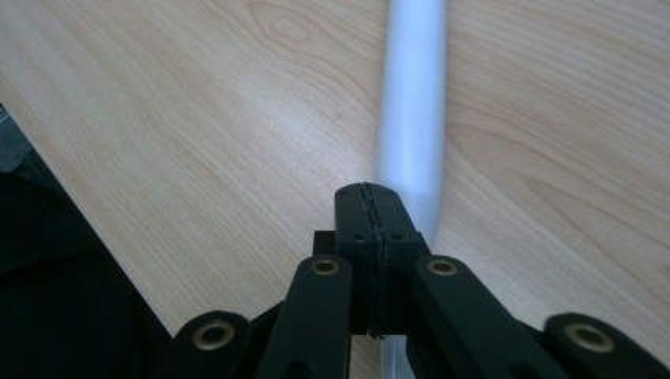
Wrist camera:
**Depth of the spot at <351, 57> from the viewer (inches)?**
Around 6.4 inches

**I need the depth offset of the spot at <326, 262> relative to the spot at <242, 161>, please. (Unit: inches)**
Around -3.0 inches

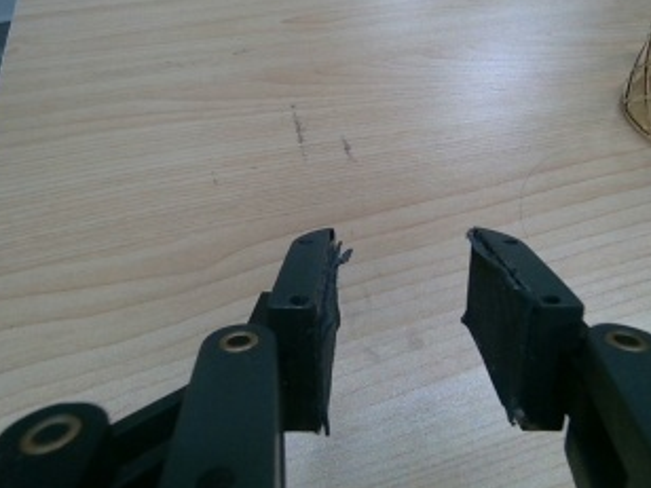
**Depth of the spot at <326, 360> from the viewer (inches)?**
Around 3.3 inches

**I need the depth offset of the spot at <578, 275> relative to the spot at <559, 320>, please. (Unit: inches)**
Around 4.0 inches

